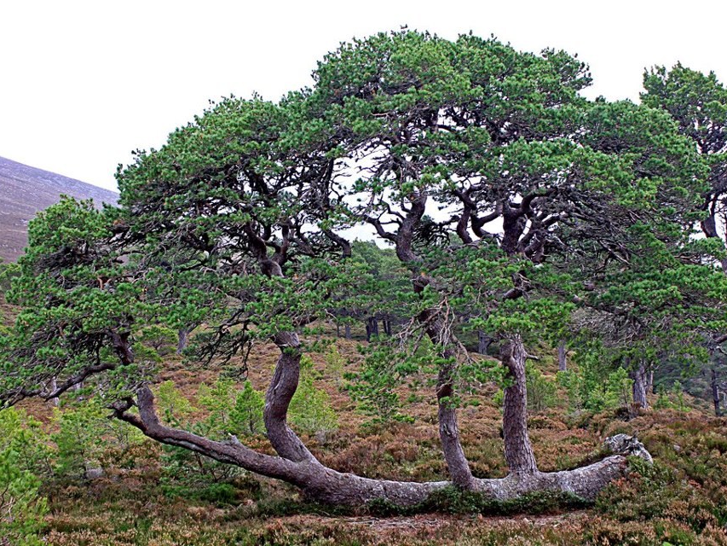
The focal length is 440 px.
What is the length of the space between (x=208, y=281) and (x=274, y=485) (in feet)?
20.8

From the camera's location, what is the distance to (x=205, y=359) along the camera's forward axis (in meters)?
13.0

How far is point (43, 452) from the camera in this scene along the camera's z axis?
1175cm

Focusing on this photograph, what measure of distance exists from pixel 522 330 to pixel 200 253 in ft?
27.2

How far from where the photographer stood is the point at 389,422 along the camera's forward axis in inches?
738

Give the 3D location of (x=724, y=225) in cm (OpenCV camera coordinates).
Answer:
(1321, -174, 1641)

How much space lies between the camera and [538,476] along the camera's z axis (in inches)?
422

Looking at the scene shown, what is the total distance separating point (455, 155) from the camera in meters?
10.1

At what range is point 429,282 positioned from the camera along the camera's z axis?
10465mm

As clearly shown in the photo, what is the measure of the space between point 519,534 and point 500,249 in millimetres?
5690

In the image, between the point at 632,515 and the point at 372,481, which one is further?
the point at 372,481

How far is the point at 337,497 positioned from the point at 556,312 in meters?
6.60

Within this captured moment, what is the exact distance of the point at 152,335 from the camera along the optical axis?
8.78 meters

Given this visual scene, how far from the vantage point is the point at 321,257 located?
37.9ft

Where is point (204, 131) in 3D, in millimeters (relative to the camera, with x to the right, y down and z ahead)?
(-3705, -3292, 10137)

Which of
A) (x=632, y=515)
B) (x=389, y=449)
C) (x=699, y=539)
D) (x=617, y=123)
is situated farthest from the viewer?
(x=389, y=449)

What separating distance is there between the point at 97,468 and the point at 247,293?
780 centimetres

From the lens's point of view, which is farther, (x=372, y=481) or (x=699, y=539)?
(x=372, y=481)

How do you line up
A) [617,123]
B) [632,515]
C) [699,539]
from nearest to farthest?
[699,539] → [632,515] → [617,123]

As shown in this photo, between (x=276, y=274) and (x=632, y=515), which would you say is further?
(x=276, y=274)

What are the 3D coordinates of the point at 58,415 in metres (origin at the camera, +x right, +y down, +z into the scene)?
(-10.55, 4.90, 14.88)

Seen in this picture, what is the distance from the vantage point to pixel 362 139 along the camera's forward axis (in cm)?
988

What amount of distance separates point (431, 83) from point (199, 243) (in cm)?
681
